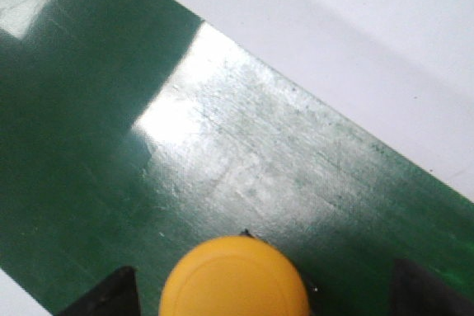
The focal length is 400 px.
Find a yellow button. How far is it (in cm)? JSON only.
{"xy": [235, 308], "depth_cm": 10.4}
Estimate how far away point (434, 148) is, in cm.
24.9
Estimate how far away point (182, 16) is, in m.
0.198
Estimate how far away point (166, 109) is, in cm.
19.2
